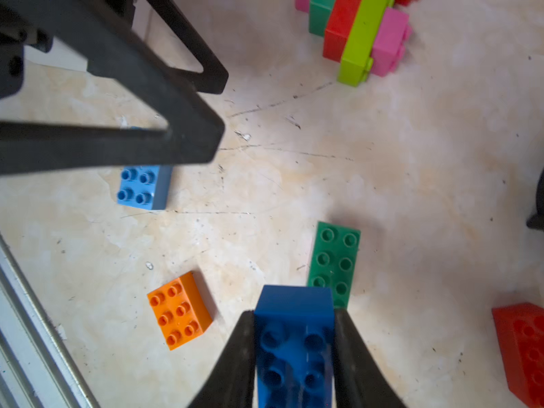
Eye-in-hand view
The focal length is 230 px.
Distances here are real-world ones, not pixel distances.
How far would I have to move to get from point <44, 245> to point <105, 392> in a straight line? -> Just about 14.2 centimeters.
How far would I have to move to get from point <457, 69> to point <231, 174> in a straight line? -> Just about 22.5 centimeters.
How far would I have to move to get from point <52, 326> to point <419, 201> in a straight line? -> Just about 35.9 centimeters.
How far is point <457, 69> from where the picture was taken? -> Depth: 19.2 centimeters.
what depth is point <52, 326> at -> 23.8 centimeters, roughly.
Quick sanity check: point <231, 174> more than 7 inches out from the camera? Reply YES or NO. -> YES
